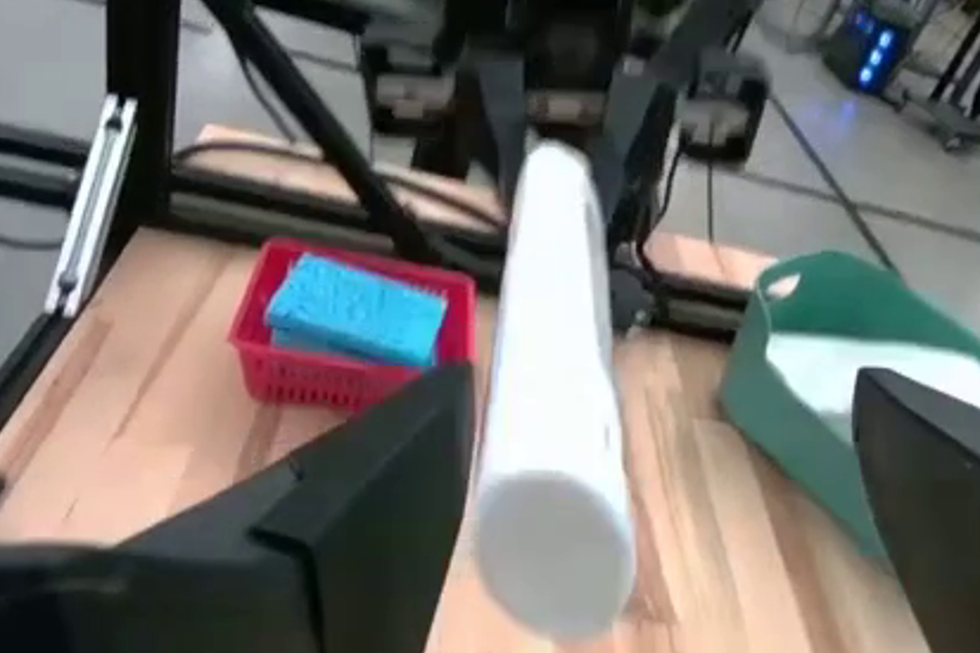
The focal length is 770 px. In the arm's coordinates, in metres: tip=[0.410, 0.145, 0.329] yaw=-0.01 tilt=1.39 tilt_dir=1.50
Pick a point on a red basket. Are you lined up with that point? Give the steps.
Red basket: pixel (290, 376)
Spot straight below the gripper: (621, 493)
Offset right in the picture ≈ -0.120 m
Offset up in the picture ≈ 0.300 m
Picture right, in the arm's axes = (cos(yaw), sin(yaw)) = (cos(-0.01), sin(-0.01)) = (1.000, -0.010)
Picture up, in the arm's axes = (-sin(yaw), cos(yaw)) = (0.010, 1.000)
Move = offset right × picture right + offset up × picture up = -0.120 × (1.000, -0.010) + 0.300 × (0.010, 1.000) = (-0.117, 0.301) m
Target = tip + move = (0.410, 0.145) + (-0.117, 0.301) = (0.293, 0.446) m
Distance to move = √((-0.117)² + 0.301²) = 0.323 m
Lined up (within 0.02 m)? 0.323 ≥ 0.02, so no
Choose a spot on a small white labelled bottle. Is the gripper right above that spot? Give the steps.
Small white labelled bottle: pixel (554, 530)
Spot straight below the gripper: (621, 493)
Offset right in the picture ≈ -0.009 m
Offset up in the picture ≈ -0.004 m
Picture right, in the arm's axes = (cos(yaw), sin(yaw)) = (cos(-0.01), sin(-0.01)) = (1.000, -0.010)
Picture up, in the arm's axes = (-sin(yaw), cos(yaw)) = (0.010, 1.000)
Move = offset right × picture right + offset up × picture up = -0.009 × (1.000, -0.010) + (-0.004) × (0.010, 1.000) = (-0.009, -0.004) m
Target = tip + move = (0.410, 0.145) + (-0.009, -0.004) = (0.401, 0.141) m
Distance to move = √((-0.009)² + (-0.004)²) = 0.010 m
Lined up (within 0.02 m)? 0.010 < 0.02, so yes
